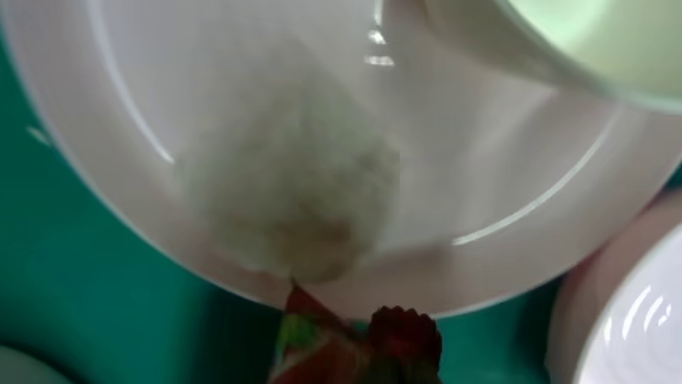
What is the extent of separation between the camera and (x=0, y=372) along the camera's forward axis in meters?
0.148

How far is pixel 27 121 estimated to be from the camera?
15.7cm

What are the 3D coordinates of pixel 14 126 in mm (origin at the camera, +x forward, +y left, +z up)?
(157, 92, 19)

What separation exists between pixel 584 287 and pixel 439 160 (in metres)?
0.054

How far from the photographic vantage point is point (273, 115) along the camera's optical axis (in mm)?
146

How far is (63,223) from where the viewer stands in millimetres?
161

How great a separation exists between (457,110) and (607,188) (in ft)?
0.163

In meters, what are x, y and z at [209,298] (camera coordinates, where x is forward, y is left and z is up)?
(0.162, 0.040, -0.033)

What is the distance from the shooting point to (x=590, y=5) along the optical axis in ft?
0.451

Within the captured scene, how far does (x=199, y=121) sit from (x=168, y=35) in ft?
0.080

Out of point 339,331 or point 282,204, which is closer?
point 339,331

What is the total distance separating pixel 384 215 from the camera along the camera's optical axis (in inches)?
5.85

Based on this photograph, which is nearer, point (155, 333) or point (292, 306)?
point (292, 306)

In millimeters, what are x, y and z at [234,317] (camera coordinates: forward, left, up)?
(163, 32, -39)

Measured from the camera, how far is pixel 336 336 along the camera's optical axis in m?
0.124

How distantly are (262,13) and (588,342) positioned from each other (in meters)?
0.120

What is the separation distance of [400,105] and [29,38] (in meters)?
0.094

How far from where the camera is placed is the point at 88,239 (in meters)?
0.161

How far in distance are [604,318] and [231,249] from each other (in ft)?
0.320

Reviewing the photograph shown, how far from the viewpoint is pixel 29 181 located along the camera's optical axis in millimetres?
160
